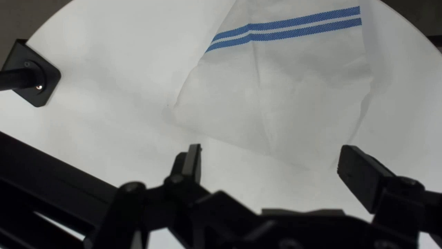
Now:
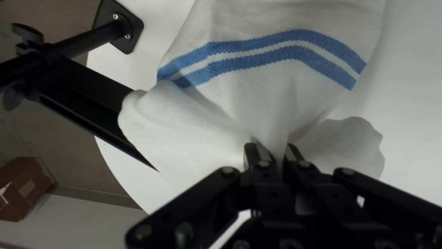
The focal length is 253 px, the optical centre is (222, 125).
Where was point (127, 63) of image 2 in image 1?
[37, 118]
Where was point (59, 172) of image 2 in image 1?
out of view
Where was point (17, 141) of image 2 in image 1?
out of view
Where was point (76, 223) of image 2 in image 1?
out of view
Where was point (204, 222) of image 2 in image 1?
on the gripper
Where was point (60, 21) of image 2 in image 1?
out of view
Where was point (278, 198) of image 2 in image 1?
on the gripper
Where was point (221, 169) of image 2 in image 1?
on the gripper
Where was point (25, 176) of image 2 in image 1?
out of view
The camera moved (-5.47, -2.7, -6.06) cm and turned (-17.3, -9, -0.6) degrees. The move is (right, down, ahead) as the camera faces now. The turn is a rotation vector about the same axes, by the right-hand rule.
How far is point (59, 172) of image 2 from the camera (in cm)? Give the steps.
Same point in image 1: out of view, so can't triangulate
Depth by eye ≈ 205.7 cm
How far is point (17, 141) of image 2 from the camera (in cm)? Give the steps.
Same point in image 1: out of view, so can't triangulate
Depth by eye ≈ 196.4 cm
